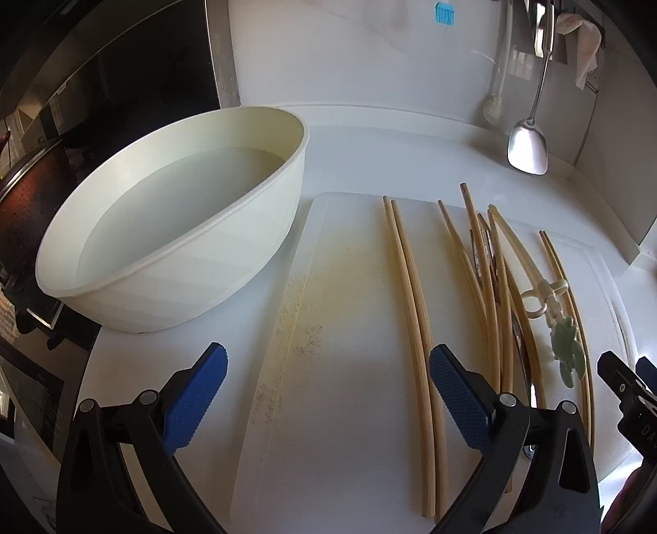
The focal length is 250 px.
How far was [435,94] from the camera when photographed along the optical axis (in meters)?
0.33

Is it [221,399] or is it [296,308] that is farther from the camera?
[296,308]

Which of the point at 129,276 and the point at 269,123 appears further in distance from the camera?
the point at 269,123

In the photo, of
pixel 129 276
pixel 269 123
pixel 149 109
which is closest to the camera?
pixel 129 276

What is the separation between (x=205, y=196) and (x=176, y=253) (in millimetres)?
143

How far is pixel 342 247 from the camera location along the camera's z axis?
18.6 centimetres

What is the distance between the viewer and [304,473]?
96 mm

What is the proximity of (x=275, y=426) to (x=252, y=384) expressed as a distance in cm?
2.9

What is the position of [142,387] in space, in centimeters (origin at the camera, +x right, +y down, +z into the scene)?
(-12.6, 7.6, 12.3)

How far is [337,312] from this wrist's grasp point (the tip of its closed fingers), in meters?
0.03

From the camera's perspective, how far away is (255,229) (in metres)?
0.14

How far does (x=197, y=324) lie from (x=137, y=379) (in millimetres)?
64

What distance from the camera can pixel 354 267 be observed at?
0.573 feet

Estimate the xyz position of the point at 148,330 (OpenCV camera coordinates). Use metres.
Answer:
(-0.124, 0.038, 0.137)

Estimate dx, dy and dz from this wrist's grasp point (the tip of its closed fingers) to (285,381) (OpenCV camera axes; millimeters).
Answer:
(-23, 23, -4)

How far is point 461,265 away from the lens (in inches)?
6.83

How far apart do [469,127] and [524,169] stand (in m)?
0.13

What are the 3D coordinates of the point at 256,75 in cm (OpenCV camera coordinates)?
(-12.8, -35.1, 32.8)

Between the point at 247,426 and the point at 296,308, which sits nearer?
the point at 247,426

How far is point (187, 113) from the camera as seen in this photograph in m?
0.31

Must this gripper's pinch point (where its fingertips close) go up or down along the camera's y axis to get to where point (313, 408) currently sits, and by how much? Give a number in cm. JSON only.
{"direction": "down", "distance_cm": 3.5}

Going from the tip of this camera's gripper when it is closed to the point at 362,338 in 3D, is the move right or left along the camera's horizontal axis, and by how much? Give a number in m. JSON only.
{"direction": "right", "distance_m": 0.020}

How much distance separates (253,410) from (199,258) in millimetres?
85

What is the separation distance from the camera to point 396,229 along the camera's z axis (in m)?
0.19

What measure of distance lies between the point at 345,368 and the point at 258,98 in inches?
18.13

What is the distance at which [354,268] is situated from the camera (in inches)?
6.87

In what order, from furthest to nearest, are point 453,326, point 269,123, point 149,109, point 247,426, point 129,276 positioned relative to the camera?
point 149,109 > point 269,123 > point 453,326 > point 247,426 > point 129,276
